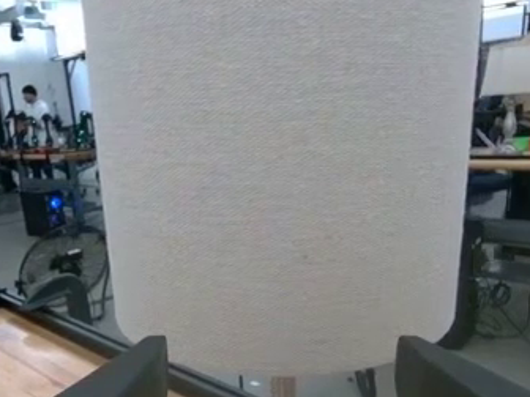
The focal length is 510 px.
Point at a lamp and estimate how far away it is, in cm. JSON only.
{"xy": [281, 93], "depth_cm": 17.1}
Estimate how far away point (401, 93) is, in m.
0.173
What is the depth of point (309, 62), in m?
0.168
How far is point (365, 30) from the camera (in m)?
0.166
